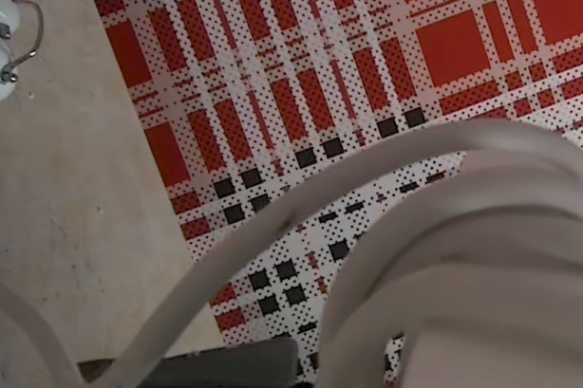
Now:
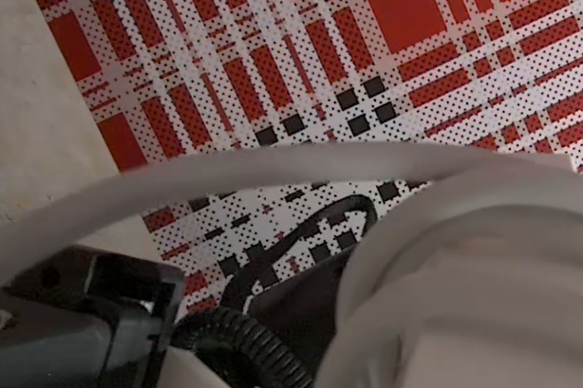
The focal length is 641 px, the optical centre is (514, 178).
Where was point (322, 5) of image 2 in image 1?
[370, 33]
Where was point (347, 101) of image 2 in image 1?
[387, 129]
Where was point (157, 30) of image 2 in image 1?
[209, 45]
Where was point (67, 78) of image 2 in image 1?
[120, 86]
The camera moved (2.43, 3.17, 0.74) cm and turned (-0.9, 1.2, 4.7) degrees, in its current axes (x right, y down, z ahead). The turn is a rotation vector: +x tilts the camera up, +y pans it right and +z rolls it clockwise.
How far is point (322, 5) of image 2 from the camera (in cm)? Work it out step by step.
Match in image 1: (370, 33)
Lens distortion: small, but non-square pixels can throw off triangulation
Depth by eye ≈ 73.1 cm
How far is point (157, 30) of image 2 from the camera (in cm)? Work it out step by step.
Match in image 1: (209, 45)
Lens distortion: small, but non-square pixels can throw off triangulation
Depth by eye ≈ 72.3 cm
